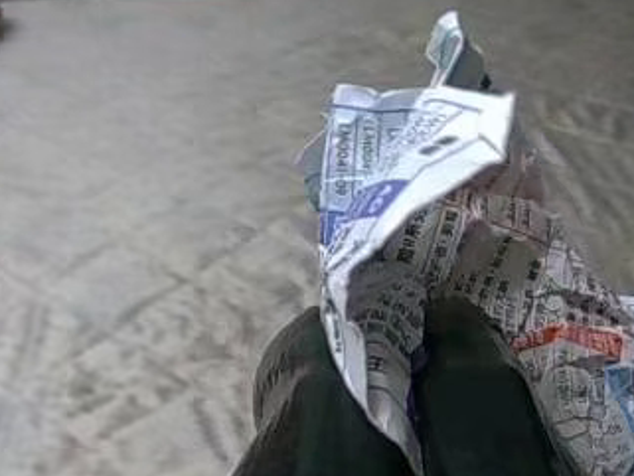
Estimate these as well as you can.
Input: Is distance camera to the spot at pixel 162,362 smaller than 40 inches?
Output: yep
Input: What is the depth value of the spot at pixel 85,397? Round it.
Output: Maybe 24 inches.
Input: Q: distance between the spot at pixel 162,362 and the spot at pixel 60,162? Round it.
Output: Somewhere around 14 inches.
